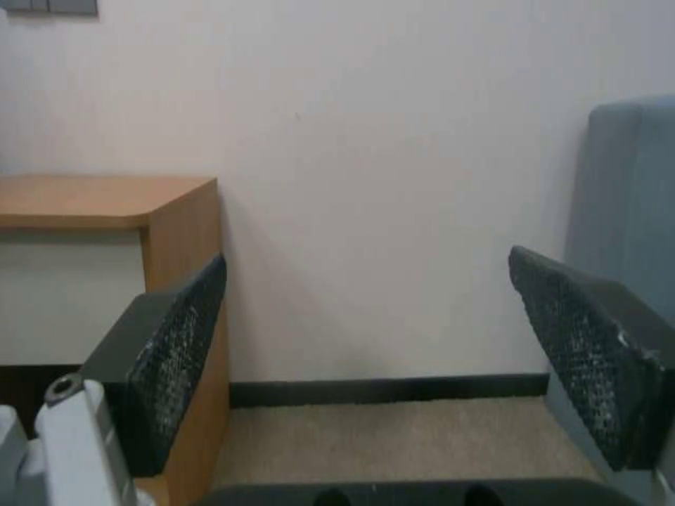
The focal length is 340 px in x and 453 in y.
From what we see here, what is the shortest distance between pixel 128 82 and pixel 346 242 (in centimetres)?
53.3

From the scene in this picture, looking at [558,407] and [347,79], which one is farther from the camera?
[558,407]

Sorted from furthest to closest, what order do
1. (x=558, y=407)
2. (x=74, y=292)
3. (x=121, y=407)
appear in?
(x=558, y=407)
(x=74, y=292)
(x=121, y=407)

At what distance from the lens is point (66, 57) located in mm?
682

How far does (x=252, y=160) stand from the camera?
0.760 m

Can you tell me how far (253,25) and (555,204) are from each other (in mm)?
772

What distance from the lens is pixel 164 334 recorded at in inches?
3.37

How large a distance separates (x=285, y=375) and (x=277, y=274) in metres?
0.210

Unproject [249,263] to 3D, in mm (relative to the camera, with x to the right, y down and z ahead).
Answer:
(-211, 23, 815)

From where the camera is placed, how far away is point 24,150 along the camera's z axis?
71.5cm

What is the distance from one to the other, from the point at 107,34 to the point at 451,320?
3.018ft

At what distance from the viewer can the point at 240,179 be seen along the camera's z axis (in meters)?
0.767

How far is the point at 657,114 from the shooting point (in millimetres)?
612

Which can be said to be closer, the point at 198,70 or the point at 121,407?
the point at 121,407

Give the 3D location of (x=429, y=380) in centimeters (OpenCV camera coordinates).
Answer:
(24.9, 26.4, 92.5)

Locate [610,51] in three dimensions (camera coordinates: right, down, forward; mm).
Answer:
(605, -333, 751)

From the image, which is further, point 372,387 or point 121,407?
point 372,387

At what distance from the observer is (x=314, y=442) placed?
2.561ft

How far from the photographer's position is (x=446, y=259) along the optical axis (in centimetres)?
86.0

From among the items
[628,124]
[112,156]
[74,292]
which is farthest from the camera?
[112,156]

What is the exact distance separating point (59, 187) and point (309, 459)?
2.035ft

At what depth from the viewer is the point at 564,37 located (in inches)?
29.10

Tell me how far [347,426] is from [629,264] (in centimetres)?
66.8
